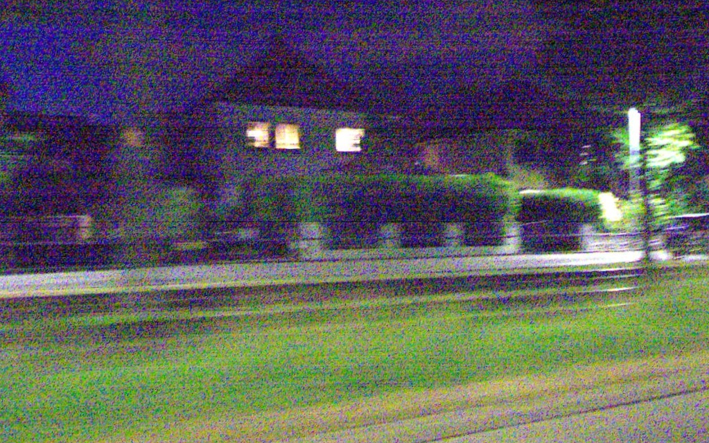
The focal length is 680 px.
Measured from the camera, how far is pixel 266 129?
32599 mm

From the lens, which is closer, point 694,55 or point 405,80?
point 694,55

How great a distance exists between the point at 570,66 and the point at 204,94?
16.7 metres

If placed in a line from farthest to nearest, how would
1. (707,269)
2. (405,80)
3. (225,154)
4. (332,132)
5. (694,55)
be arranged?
(405,80), (332,132), (225,154), (694,55), (707,269)

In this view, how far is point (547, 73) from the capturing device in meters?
21.9

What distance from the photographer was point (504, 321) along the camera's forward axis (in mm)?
6269

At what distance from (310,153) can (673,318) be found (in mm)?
27434

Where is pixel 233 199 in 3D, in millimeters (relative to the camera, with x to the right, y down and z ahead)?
(-5546, -986, 31623)

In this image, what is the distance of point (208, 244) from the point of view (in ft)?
75.3

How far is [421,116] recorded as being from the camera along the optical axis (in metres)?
50.1

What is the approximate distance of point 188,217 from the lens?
22.5 meters

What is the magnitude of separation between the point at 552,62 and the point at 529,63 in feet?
3.32

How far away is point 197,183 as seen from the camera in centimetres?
3126

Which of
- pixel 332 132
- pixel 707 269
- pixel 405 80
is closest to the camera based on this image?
pixel 707 269

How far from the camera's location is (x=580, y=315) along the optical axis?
7038 millimetres

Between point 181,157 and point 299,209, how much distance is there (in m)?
12.5

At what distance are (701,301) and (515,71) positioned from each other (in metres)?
39.7

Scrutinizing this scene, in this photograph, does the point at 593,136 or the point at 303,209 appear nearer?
the point at 303,209

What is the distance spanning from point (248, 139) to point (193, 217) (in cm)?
1031

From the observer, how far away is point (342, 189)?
22770 millimetres

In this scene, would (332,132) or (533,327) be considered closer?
(533,327)

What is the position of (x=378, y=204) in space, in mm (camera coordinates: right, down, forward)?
(820, -570, 23642)

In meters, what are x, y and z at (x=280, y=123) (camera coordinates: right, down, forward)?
(-3.57, -4.56, 33.04)
